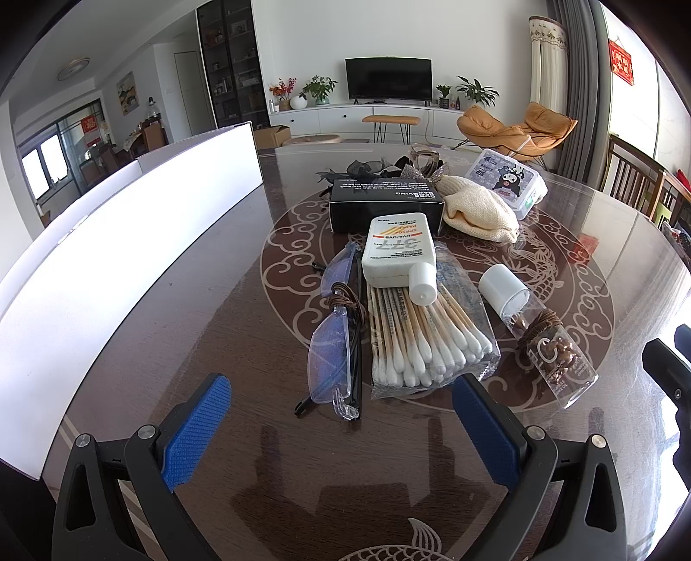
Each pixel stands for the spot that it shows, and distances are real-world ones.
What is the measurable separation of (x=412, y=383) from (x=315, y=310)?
8.6cm

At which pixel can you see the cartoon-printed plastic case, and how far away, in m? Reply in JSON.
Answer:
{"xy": [505, 181], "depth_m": 0.239}

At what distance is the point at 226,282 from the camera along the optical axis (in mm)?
213

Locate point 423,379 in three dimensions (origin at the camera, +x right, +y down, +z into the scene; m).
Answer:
(0.042, 0.040, 0.123)

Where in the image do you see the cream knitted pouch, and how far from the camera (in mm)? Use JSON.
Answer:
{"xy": [480, 212], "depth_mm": 200}

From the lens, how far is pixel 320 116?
2360 millimetres

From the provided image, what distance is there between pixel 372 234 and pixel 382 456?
0.154 meters

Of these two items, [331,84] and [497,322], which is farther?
[331,84]

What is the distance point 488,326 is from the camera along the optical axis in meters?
0.132

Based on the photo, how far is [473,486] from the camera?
0.307 ft

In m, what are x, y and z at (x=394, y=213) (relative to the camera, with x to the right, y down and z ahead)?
(0.050, -0.077, 0.224)

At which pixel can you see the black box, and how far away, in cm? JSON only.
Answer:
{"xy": [387, 203], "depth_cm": 21.8}

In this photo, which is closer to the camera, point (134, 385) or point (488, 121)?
point (134, 385)

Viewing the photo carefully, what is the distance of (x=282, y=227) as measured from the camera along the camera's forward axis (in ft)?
0.875

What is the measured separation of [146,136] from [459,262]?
178.27 inches

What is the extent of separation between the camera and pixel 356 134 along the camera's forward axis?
2.410m

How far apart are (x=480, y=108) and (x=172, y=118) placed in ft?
14.331

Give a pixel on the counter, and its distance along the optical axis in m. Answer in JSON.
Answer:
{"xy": [182, 328], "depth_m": 0.181}

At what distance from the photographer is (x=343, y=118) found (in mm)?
2320

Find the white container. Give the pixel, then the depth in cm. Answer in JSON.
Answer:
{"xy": [130, 242], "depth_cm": 18.4}

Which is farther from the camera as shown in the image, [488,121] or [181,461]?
[488,121]

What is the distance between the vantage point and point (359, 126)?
7.658 ft

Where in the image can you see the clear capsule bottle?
(549, 341)
